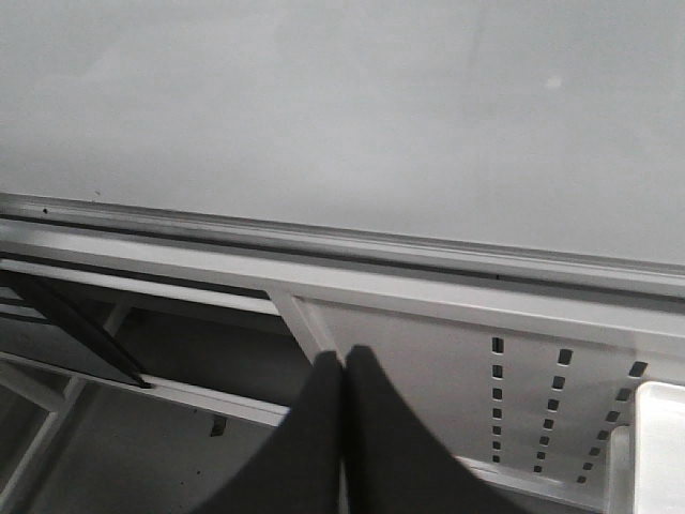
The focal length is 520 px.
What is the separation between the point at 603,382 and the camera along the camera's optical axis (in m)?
0.333

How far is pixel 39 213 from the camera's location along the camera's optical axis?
0.358m

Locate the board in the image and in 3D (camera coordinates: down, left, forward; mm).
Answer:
(322, 107), at (-56, 10, 212)

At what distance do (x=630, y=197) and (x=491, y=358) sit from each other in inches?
6.89

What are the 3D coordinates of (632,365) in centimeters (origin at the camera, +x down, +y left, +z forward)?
(7.0, -16.7, 30.9)

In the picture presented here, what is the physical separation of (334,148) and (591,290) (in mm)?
151

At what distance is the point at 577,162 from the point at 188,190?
0.634 ft

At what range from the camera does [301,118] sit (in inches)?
8.66

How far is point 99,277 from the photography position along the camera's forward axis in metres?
0.446

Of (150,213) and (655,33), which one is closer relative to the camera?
(655,33)

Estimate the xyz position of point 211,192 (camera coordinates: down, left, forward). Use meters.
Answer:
(-0.029, 0.073, 0.281)

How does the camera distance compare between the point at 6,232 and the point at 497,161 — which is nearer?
the point at 497,161

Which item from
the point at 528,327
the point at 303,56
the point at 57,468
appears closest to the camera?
the point at 303,56

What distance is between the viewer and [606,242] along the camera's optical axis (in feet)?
0.747

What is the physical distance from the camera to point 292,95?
0.211 m

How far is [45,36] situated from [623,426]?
0.410 meters

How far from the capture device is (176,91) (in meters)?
0.228

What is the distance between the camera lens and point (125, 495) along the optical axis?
1107 mm
